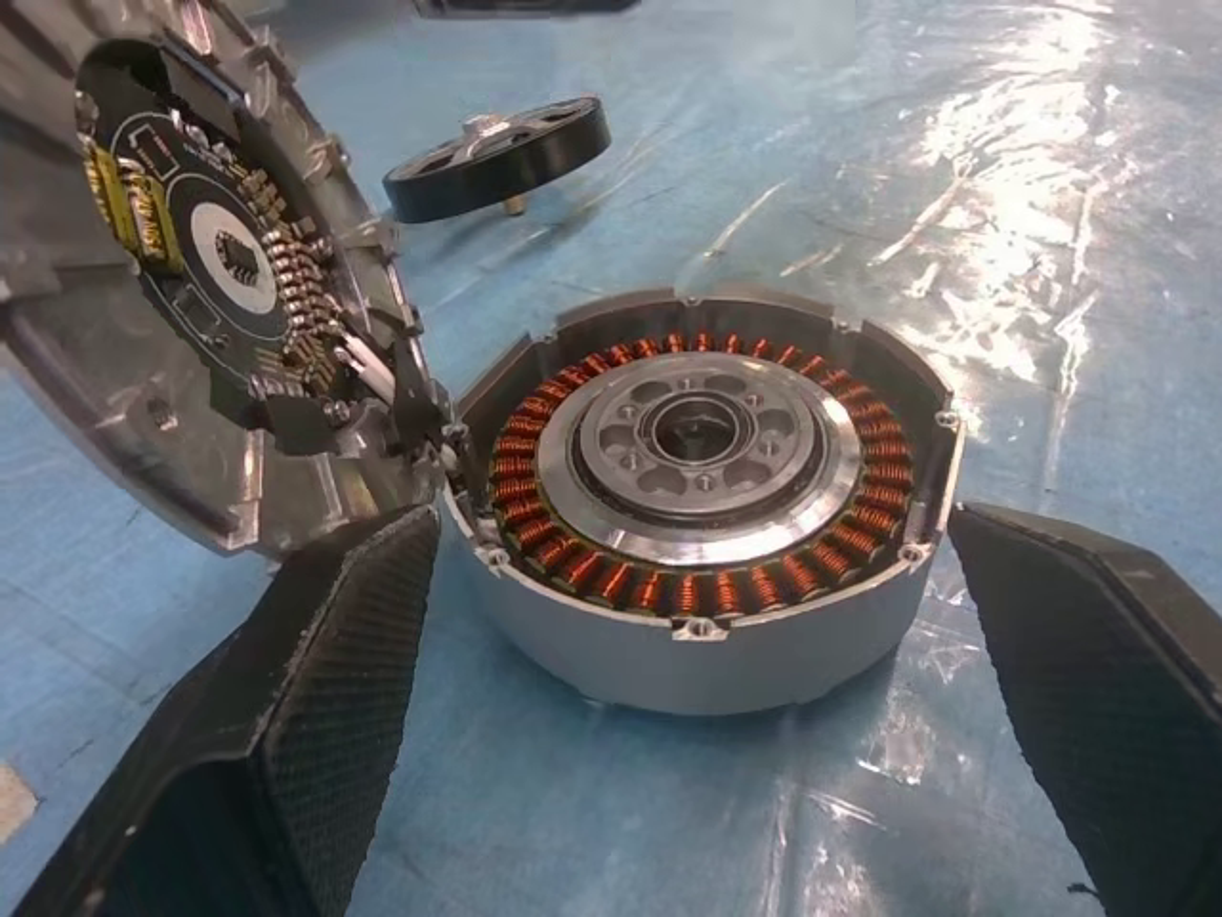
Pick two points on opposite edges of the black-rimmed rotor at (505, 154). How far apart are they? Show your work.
True size ~ 7.6 cm
Edges: (385, 191), (606, 124)
Apparent size = sqrt((606 - 385)**2 + (191 - 124)**2) = 231 px
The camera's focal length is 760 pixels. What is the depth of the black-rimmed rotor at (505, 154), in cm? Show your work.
Depth = focal length * true size / apparent size = 760 * 7.6 / 231 = 25.0 cm
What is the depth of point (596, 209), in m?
0.267
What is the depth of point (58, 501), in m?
0.179
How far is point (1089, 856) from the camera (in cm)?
7.1
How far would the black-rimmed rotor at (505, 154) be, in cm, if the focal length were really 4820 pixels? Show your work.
Depth = focal length * true size / apparent size = 4820 * 7.6 / 231 = 158.6 cm
